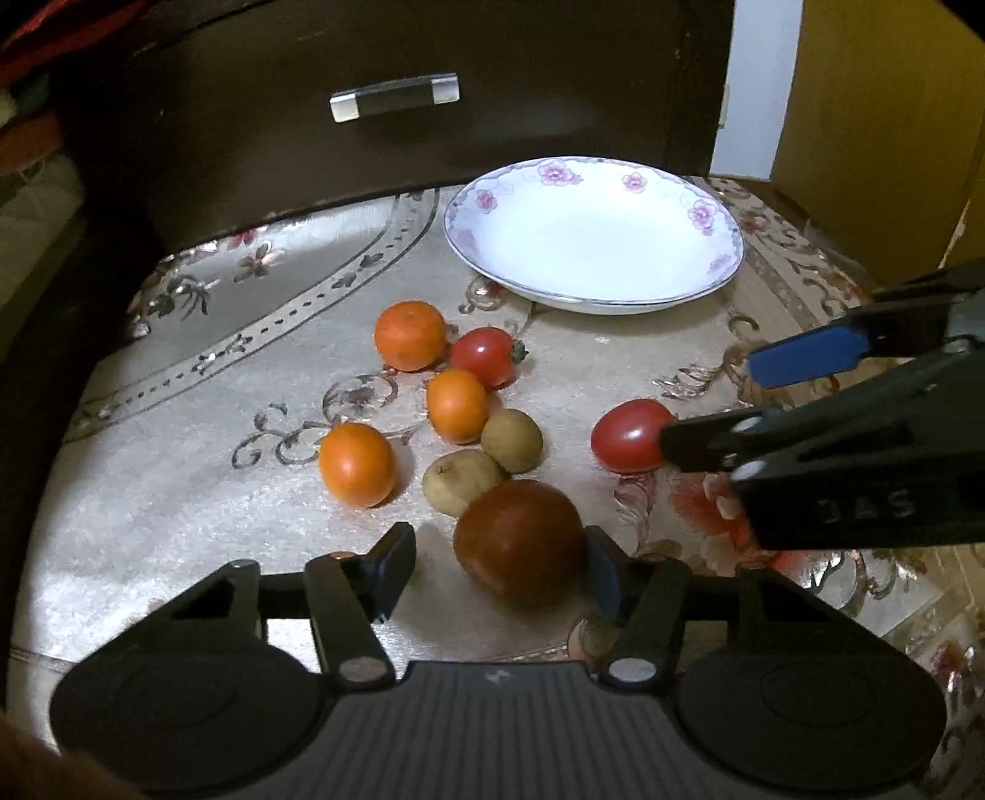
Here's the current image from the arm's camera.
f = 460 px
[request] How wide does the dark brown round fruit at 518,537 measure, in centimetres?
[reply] The physical width of the dark brown round fruit at 518,537 comes out to 4.1 centimetres.
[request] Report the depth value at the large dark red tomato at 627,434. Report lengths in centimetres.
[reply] The large dark red tomato at 627,434 lies at roughly 17.1 centimetres from the camera.
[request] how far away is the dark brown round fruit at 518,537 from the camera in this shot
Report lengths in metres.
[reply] The dark brown round fruit at 518,537 sits 0.136 metres from the camera.
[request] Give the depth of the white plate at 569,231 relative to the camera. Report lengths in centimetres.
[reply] Looking through the camera, the white plate at 569,231 is about 28.4 centimetres away.
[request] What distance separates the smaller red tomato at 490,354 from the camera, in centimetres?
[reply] Measured from the camera, the smaller red tomato at 490,354 is 20.3 centimetres away.
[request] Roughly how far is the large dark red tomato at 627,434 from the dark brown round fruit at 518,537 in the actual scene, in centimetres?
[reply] A straight line from the large dark red tomato at 627,434 to the dark brown round fruit at 518,537 would be 6.4 centimetres long.
